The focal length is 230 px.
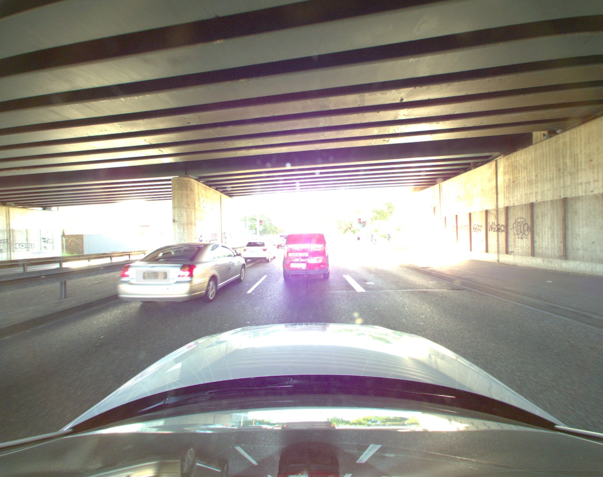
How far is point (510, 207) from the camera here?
31.0ft

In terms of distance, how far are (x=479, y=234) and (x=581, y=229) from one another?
4.17 metres

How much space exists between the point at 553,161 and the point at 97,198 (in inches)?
1162

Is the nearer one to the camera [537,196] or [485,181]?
[537,196]

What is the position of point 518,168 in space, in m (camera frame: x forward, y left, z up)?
(9.02, -8.51, 2.72)

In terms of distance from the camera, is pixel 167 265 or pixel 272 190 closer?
pixel 167 265

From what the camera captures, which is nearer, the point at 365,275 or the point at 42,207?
the point at 365,275

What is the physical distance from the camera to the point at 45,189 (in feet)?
51.9

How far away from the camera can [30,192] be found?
16.2 m

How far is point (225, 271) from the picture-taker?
6.43 meters

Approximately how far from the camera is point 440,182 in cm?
1435

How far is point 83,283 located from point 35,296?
5.27 feet

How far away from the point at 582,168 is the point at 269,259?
13.6 metres

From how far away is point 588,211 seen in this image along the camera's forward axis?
22.4ft

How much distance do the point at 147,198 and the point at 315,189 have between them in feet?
49.6

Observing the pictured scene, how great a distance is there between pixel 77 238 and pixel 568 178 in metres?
40.9

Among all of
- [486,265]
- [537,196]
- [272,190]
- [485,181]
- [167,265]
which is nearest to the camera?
[167,265]

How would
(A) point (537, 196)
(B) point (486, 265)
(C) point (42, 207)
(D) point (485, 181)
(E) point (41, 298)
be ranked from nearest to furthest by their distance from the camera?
(E) point (41, 298), (A) point (537, 196), (B) point (486, 265), (D) point (485, 181), (C) point (42, 207)

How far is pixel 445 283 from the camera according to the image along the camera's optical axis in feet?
23.8

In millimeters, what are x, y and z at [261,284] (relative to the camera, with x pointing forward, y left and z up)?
(7636, 1500, -1569)

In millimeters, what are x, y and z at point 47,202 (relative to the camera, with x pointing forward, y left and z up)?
(20518, 23517, 3069)

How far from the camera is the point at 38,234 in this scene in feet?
71.4

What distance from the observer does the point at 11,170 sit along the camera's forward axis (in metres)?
11.6
